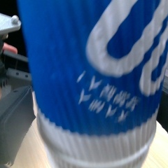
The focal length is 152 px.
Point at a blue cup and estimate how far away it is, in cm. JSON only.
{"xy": [89, 70], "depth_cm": 4.6}
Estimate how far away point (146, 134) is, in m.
0.065
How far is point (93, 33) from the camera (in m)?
0.042
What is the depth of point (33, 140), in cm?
40.8
